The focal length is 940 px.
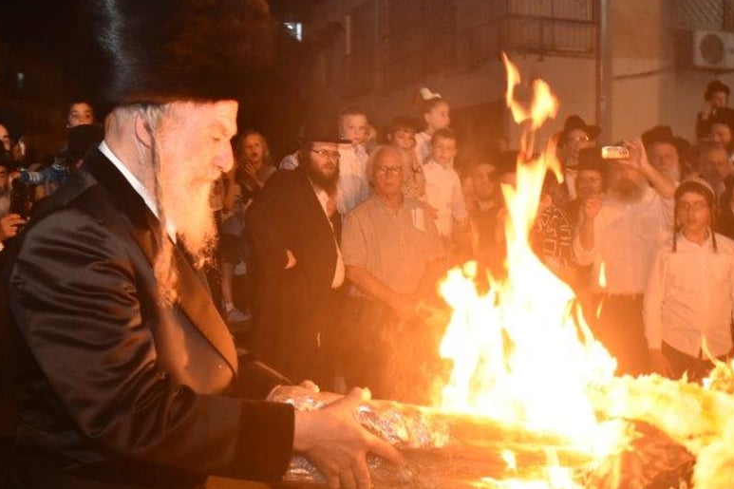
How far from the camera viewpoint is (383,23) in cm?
2409

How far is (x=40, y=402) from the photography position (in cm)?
219

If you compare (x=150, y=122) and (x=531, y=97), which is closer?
(x=150, y=122)

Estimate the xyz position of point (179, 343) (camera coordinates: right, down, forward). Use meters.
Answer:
(-0.45, 0.24, 2.26)

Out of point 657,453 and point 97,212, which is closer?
point 97,212

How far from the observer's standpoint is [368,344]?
8.07 m

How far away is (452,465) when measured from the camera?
2622mm

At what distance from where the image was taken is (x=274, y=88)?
105 inches

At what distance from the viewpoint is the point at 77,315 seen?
2.02 m

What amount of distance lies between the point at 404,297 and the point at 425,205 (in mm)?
953

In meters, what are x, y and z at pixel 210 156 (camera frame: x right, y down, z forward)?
(-0.40, -0.23, 2.41)

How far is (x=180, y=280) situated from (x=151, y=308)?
0.13 metres

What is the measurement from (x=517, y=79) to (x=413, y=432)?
10975 millimetres

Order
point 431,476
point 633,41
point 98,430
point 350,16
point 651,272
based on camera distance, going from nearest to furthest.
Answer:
1. point 98,430
2. point 431,476
3. point 651,272
4. point 633,41
5. point 350,16

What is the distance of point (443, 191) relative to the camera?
9.92m

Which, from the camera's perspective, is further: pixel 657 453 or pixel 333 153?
pixel 333 153

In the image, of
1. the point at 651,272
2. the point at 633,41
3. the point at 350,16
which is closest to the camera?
the point at 651,272

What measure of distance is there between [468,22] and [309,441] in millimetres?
17932

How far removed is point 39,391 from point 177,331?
348 millimetres

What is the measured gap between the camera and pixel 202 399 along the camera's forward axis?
213cm

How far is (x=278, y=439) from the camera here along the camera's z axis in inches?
86.2

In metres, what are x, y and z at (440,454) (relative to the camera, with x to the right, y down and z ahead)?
(0.20, 0.58, 2.60)

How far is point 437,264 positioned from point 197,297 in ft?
20.1
